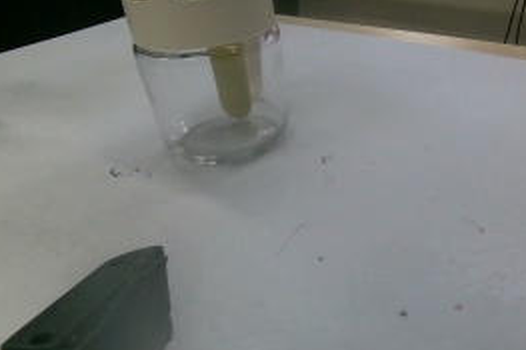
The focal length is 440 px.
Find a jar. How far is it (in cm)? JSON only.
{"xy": [213, 91], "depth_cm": 23.8}
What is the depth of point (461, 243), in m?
0.197
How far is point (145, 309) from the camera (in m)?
0.080
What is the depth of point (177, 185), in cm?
25.3
